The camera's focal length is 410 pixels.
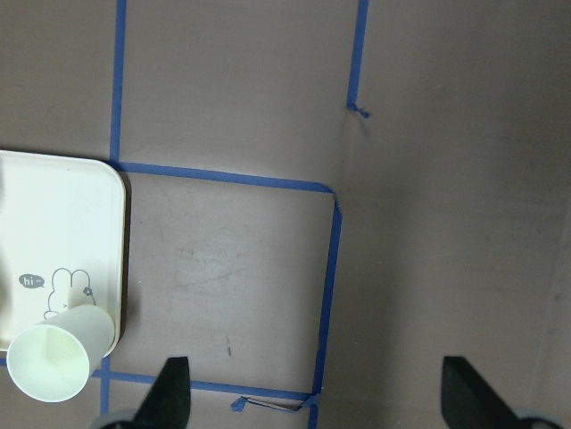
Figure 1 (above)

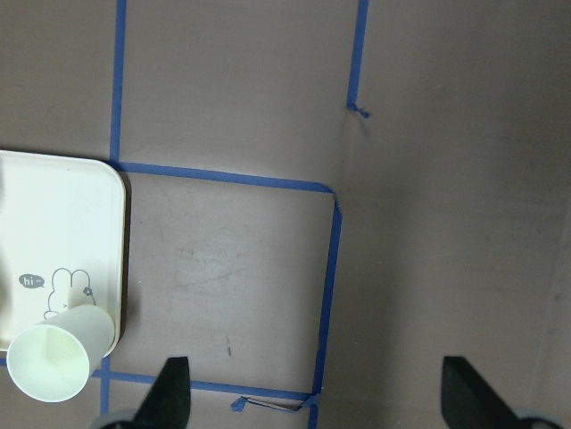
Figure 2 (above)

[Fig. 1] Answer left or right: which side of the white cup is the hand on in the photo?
right
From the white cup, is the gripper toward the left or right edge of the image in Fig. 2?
right
